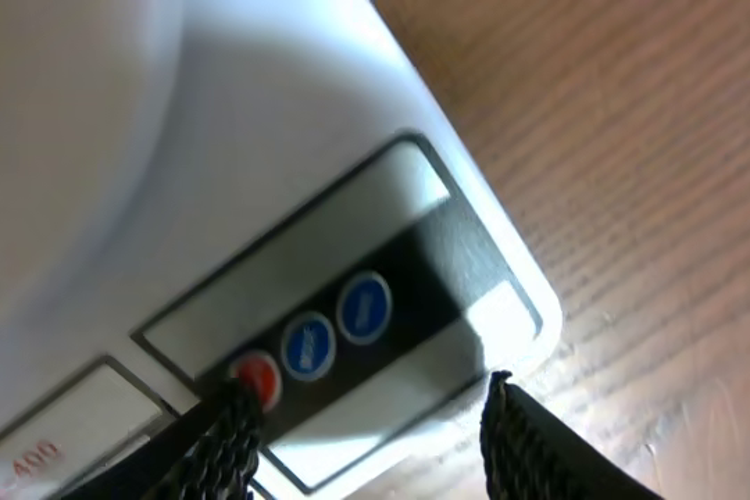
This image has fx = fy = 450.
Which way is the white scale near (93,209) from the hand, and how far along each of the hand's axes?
4.3 centimetres left, 4.7 centimetres up, 0.5 centimetres back

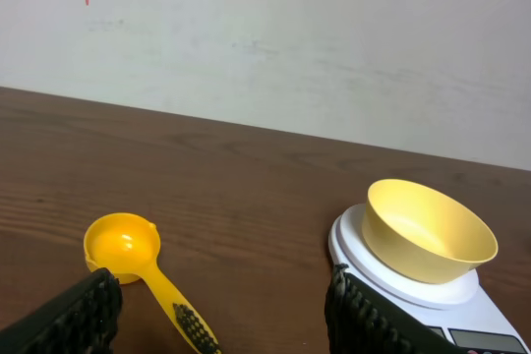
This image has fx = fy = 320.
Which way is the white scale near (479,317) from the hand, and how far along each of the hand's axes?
23.3 centimetres right, 17.1 centimetres down, 13.4 centimetres forward

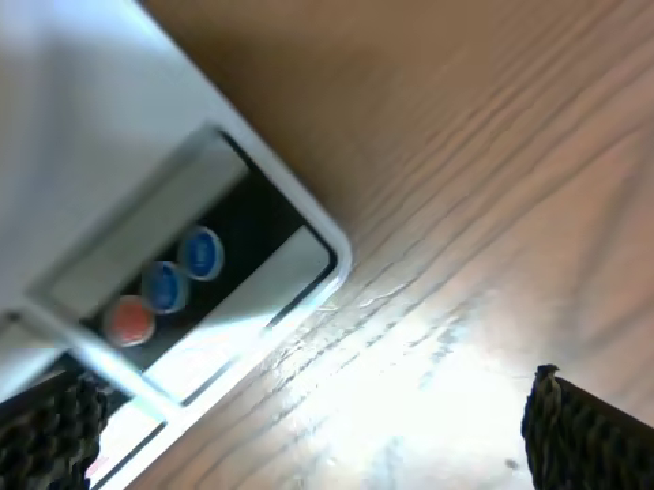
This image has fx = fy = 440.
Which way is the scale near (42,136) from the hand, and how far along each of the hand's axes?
6.9 centimetres left, 4.8 centimetres up, 4.1 centimetres forward

